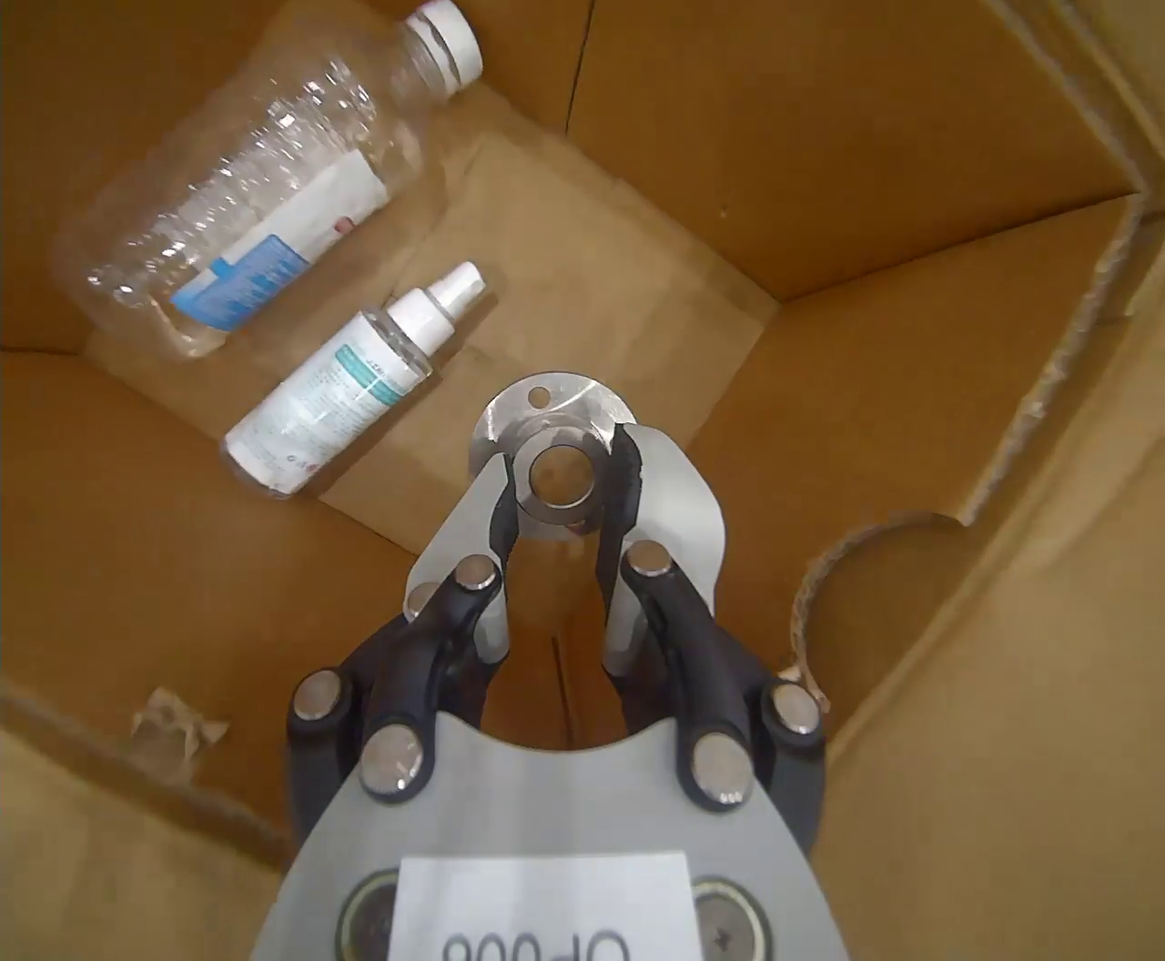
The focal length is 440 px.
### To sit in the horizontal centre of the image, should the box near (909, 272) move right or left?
left

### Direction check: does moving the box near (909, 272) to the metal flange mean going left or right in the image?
left

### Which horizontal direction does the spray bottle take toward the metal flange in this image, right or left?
right

